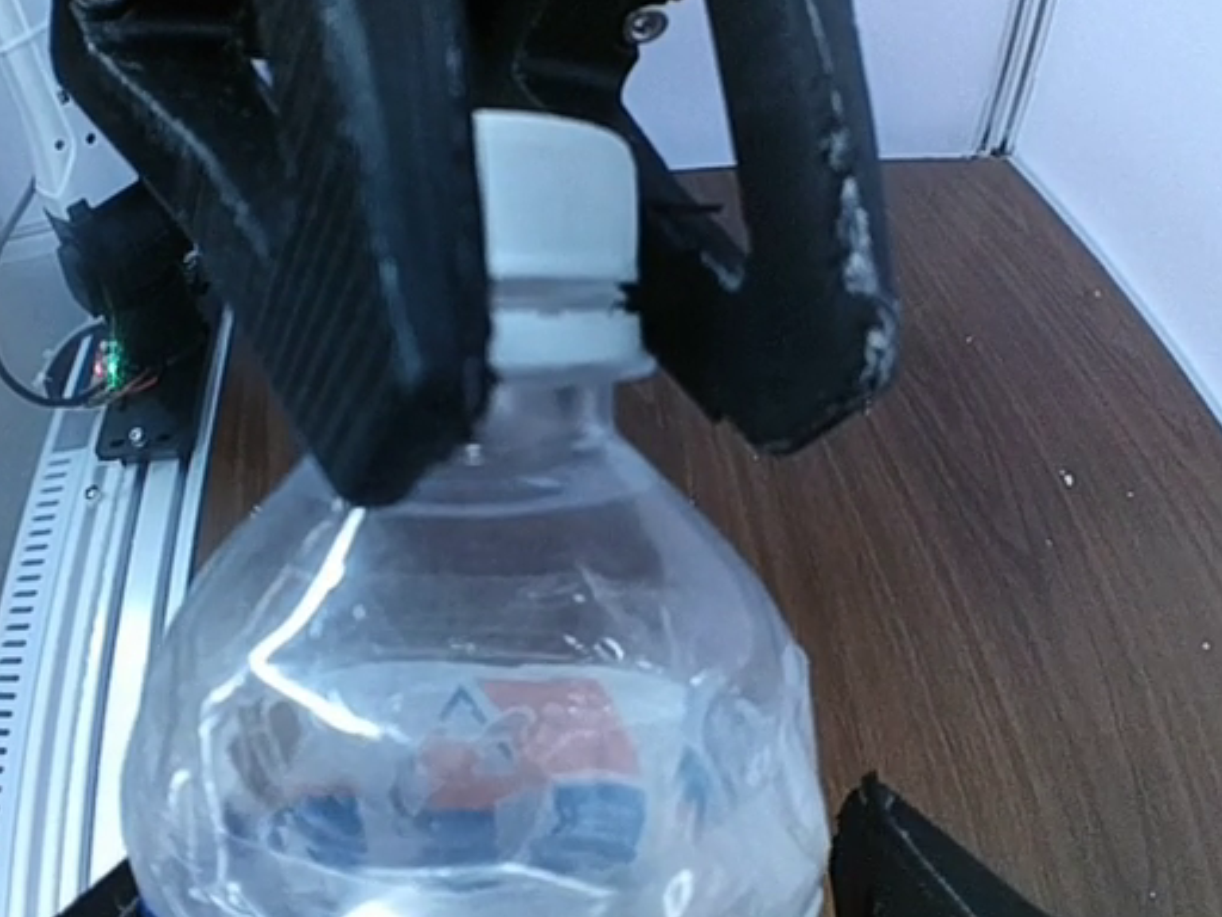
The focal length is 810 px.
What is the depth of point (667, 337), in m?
0.07
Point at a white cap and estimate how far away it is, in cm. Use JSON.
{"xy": [557, 175], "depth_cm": 5.7}
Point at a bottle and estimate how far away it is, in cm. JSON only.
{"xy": [473, 731], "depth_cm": 4.8}
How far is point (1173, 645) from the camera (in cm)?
34.4
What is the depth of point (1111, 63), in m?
0.53
